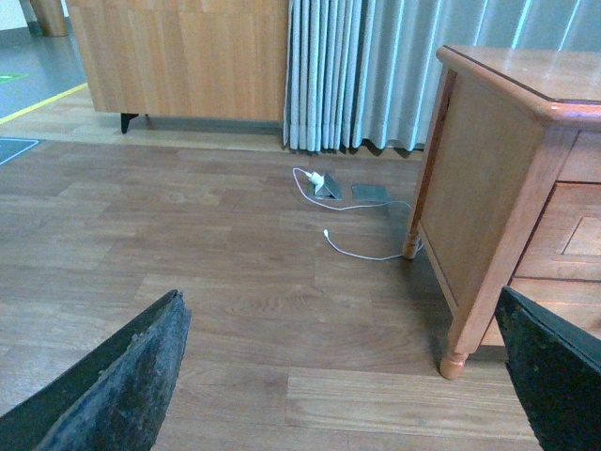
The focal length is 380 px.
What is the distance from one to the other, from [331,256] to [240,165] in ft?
2.101

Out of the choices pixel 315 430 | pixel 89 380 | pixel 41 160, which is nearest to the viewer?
pixel 89 380

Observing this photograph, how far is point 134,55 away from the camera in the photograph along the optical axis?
1507 mm

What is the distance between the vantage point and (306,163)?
1.504m

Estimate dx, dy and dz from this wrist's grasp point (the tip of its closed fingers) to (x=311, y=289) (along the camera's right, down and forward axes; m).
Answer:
(0.016, 0.124, 0.802)

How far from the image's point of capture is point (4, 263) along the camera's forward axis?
945mm

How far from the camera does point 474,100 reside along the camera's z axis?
0.607 meters

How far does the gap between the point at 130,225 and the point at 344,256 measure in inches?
24.91

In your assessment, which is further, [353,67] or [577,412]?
[353,67]

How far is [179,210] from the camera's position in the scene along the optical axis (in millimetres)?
1175

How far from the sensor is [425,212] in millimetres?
883

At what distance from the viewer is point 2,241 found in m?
1.014

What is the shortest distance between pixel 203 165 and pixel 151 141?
361 mm

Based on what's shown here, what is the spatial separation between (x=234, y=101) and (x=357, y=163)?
591 mm

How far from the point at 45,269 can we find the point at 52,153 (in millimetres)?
780

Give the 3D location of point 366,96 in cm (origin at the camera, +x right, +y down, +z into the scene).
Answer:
(26.4, -53.5, 148.7)

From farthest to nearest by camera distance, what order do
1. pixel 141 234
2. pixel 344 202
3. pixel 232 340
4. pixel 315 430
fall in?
pixel 344 202, pixel 141 234, pixel 232 340, pixel 315 430

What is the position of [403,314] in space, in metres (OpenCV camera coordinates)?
(0.233, 0.188, 0.844)

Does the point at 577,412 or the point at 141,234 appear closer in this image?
the point at 577,412

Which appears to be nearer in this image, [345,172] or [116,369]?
[116,369]

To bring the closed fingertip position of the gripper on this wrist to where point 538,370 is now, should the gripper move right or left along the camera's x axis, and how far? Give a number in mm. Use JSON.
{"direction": "right", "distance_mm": 42}

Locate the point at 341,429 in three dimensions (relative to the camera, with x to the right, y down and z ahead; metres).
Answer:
(0.068, 0.329, 0.616)

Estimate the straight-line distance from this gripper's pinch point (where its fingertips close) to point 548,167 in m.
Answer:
0.448

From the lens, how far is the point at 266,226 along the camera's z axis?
1.119 metres

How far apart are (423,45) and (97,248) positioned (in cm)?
128.1

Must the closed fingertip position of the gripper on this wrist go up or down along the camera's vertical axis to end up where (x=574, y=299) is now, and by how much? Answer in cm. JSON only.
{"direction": "down", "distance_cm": 8.5}

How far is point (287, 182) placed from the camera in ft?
4.477
